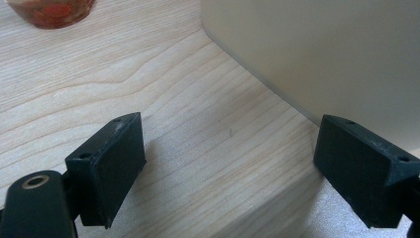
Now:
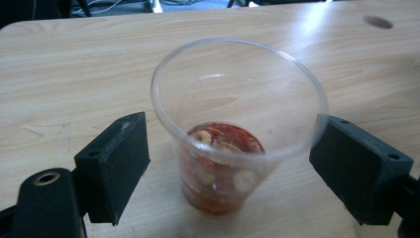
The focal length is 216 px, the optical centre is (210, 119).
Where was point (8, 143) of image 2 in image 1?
out of view
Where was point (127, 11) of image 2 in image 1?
out of view
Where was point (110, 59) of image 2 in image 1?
out of view
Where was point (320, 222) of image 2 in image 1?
[167, 18]
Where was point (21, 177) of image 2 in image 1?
out of view
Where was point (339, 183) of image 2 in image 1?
on the gripper
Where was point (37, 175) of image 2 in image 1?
on the gripper
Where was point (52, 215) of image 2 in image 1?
on the gripper
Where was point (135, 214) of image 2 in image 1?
out of view
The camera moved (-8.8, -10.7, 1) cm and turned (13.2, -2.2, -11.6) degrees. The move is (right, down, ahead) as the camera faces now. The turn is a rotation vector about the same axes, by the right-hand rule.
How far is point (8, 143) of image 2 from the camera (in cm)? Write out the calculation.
In image 1: out of view, so can't triangulate
Depth by eye ≈ 16.5 cm
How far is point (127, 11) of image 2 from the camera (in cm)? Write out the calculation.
In image 1: out of view, so can't triangulate
Depth by eye ≈ 155.3 cm
